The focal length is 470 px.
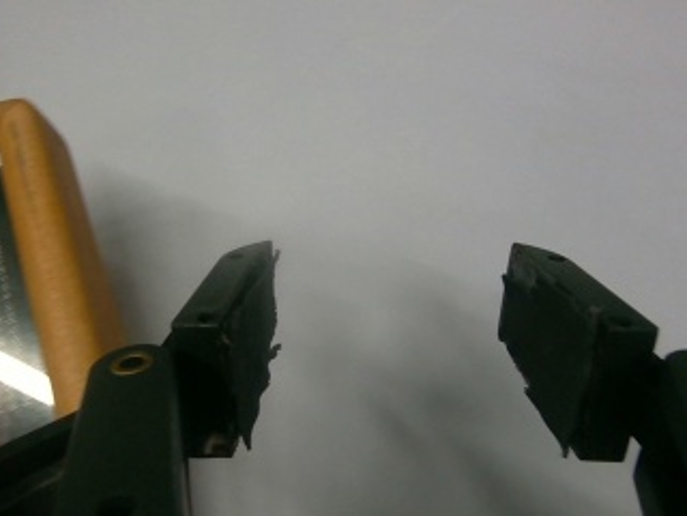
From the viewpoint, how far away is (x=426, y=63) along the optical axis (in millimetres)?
230

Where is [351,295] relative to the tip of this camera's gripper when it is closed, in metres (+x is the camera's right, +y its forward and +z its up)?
(-0.006, 0.051, -0.007)

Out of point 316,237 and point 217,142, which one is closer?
point 316,237

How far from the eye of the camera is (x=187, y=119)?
0.22m

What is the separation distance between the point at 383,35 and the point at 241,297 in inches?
8.44

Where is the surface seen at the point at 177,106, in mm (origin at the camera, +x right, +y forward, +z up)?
(-81, 227, 74)

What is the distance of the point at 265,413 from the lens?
0.14 meters

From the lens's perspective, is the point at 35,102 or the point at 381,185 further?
the point at 35,102

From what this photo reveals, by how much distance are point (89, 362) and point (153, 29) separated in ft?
0.74

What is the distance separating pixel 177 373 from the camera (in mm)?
70

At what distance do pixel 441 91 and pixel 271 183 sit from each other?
92mm

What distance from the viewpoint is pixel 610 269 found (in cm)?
16.1

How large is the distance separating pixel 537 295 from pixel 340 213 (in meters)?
0.11

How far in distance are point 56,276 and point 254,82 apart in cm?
15.0

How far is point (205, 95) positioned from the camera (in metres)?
0.23

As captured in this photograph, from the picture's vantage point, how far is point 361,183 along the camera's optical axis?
190mm

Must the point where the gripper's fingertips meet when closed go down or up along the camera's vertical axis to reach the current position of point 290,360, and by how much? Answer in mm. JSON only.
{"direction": "down", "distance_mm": 27}

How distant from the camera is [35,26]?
279mm

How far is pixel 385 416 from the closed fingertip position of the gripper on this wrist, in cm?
5.0

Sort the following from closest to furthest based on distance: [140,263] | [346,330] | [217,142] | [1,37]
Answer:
1. [346,330]
2. [140,263]
3. [217,142]
4. [1,37]

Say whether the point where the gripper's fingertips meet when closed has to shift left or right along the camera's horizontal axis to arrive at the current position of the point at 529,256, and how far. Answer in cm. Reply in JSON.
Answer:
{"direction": "right", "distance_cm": 2.6}

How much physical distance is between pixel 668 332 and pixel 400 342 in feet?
0.28

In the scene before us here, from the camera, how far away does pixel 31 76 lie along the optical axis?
25.0cm

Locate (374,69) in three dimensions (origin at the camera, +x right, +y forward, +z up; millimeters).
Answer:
(15, 231, 93)

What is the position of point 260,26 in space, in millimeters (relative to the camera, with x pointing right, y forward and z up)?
(-46, 260, 129)

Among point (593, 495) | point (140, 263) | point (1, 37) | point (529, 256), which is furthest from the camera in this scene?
point (1, 37)

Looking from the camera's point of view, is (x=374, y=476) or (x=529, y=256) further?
(x=374, y=476)
